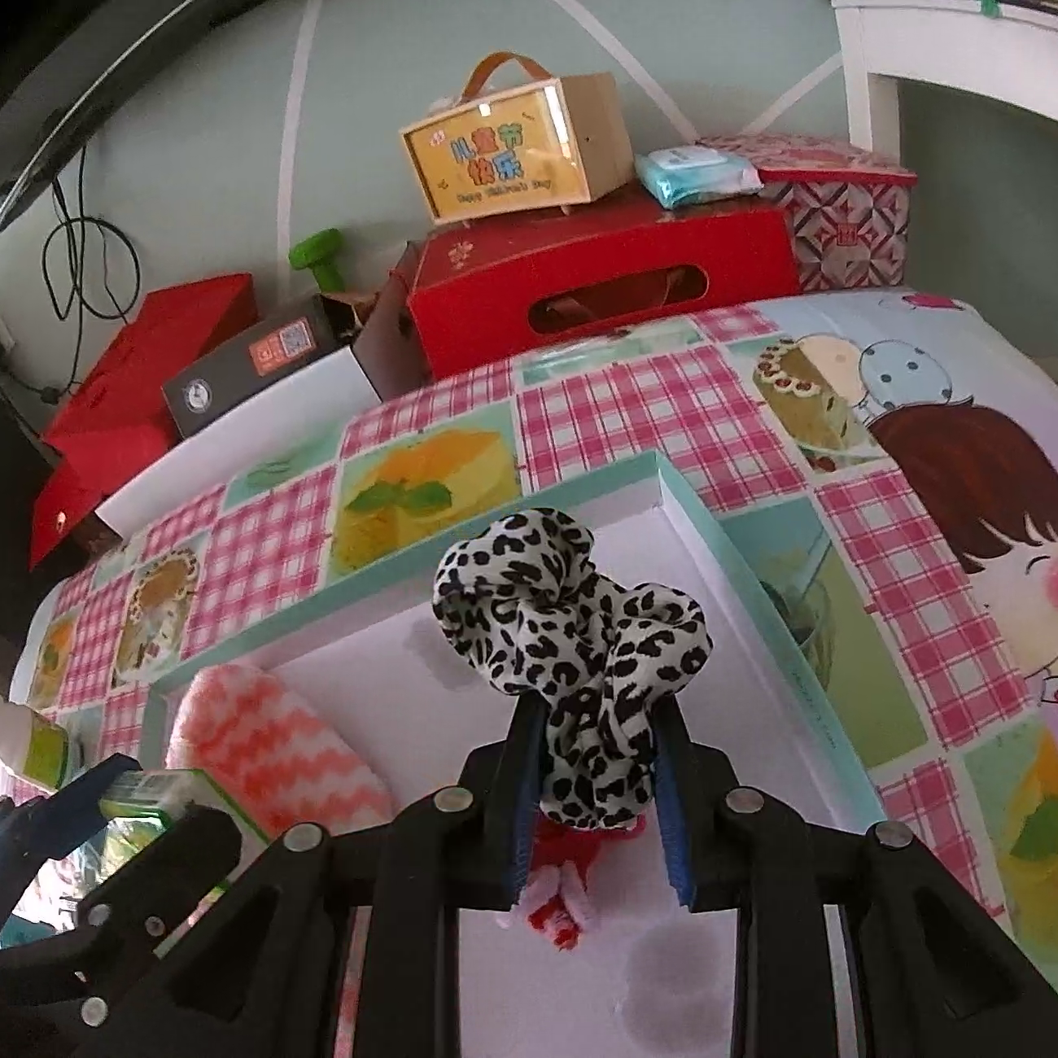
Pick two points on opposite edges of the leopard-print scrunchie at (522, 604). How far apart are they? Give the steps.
Actual size ≈ 6.6 cm
Edges: (513, 514), (652, 764)
Apparent size = √((652 - 513)² + (764 - 514)²) = 286 px
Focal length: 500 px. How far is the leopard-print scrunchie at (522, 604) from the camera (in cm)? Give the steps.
Distance from the camera = focal length × actual size / apparent size = 500 × 6.6 / 286 = 11.5 cm
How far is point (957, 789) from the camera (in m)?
0.121
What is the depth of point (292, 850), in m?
0.060
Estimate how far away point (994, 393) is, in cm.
20.0
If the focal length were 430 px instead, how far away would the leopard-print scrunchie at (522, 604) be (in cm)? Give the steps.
Distance from the camera = focal length × actual size / apparent size = 430 × 6.6 / 286 = 9.9 cm
